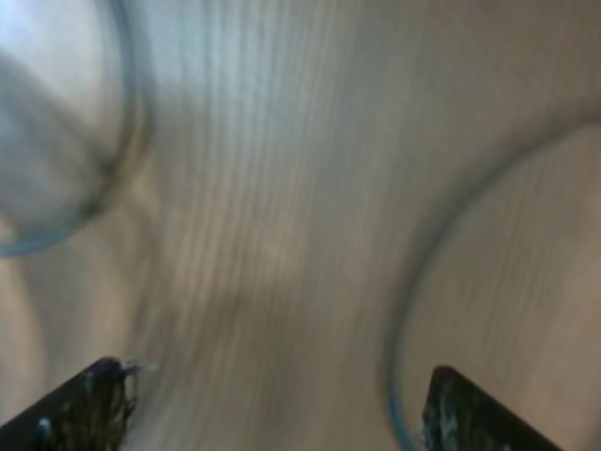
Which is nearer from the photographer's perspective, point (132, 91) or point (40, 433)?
point (40, 433)

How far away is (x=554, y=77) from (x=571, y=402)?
0.506 ft

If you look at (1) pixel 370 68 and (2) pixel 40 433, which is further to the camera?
(1) pixel 370 68

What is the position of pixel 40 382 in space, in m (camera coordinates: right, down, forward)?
(-0.093, 0.056, 0.175)

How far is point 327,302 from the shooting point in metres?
0.198

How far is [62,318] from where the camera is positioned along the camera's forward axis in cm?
17.2

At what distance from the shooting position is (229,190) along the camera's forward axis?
178 mm

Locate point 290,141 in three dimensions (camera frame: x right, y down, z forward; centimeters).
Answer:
(-0.4, -3.0, 18.0)

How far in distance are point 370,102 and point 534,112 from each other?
72 millimetres

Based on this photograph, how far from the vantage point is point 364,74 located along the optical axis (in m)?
0.182

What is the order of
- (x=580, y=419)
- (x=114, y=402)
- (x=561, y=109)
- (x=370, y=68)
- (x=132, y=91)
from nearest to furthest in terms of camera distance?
1. (x=114, y=402)
2. (x=132, y=91)
3. (x=370, y=68)
4. (x=561, y=109)
5. (x=580, y=419)

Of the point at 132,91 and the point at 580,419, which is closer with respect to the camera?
the point at 132,91

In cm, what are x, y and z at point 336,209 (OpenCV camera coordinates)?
(1.4, -0.6, 19.1)

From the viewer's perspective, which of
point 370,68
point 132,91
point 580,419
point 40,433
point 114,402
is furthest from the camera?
point 580,419

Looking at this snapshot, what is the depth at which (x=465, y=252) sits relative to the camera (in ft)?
0.690

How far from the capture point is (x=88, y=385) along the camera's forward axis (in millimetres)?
79

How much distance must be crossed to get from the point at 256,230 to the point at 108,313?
0.200ft

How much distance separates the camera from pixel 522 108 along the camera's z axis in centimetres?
20.3

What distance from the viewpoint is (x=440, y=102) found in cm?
19.3

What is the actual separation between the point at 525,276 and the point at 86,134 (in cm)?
18.7

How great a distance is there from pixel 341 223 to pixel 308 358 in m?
0.056

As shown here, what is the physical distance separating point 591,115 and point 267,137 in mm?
140

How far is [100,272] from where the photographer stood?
17.2 centimetres
